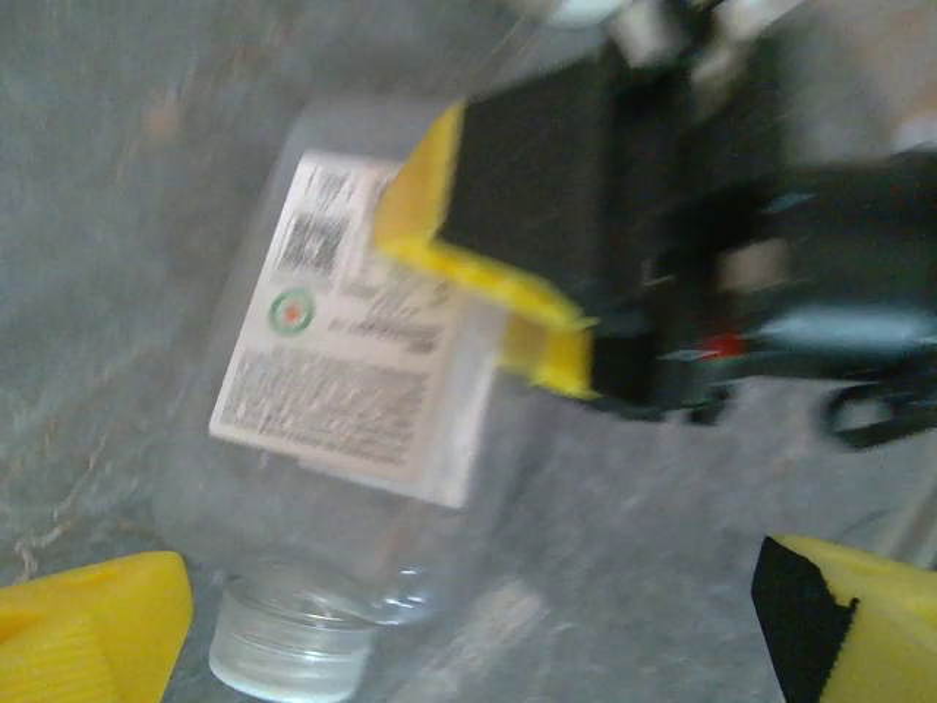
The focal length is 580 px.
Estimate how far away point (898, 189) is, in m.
0.118
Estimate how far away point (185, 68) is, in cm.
22.2
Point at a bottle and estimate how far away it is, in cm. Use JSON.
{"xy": [343, 457], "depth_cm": 14.6}
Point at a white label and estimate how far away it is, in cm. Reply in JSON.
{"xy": [343, 350], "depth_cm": 15.1}
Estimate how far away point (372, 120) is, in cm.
25.5
